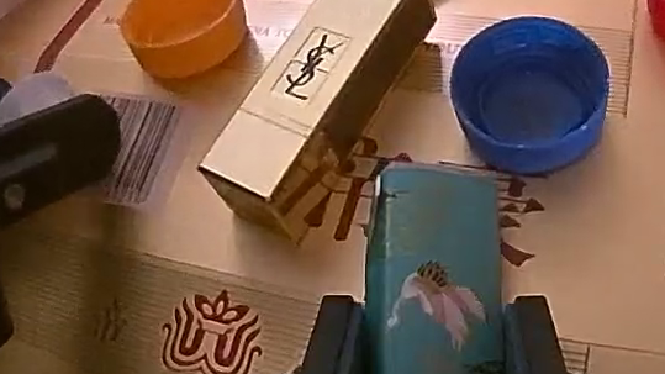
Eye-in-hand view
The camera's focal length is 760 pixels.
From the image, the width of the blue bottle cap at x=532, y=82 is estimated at 3cm.
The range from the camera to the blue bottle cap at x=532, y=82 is 15cm.
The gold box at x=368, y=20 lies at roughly 15cm from the camera.
